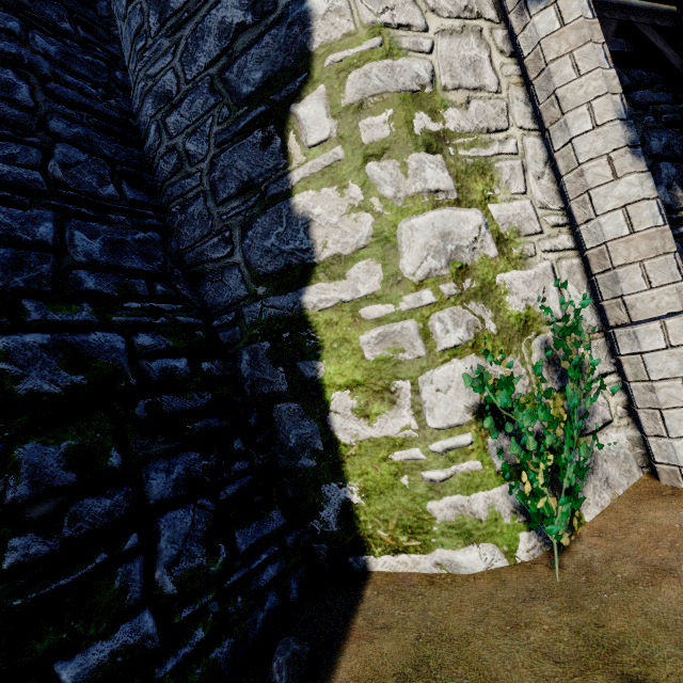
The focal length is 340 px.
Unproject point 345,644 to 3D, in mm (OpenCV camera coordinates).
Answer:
(26, 2099, 2369)

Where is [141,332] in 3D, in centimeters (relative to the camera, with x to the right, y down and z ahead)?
(-183, -8, 313)

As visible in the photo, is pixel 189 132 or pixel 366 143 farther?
pixel 189 132

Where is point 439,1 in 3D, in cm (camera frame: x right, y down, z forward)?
(95, -331, 332)

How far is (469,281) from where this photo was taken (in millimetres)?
2926

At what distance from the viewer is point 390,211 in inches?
116

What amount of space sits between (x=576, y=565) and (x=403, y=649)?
55.8 inches

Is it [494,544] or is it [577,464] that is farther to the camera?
[494,544]

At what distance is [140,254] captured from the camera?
3.60 metres

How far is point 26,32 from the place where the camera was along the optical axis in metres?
4.45

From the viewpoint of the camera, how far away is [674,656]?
1742 mm

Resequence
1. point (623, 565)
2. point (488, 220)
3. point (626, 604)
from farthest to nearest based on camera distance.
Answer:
point (488, 220) > point (623, 565) > point (626, 604)

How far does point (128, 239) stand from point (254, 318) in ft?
5.07

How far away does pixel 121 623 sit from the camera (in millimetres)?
2082

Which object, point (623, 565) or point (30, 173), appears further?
point (30, 173)

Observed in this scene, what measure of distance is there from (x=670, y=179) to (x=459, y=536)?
15.2 feet

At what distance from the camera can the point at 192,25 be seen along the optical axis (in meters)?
3.73

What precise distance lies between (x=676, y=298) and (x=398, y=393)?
2394 millimetres

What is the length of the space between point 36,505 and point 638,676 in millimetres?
3398

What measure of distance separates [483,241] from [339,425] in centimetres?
211

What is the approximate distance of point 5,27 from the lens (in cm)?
414

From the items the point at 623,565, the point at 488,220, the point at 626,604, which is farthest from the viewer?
the point at 488,220

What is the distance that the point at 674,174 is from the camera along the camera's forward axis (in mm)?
3988
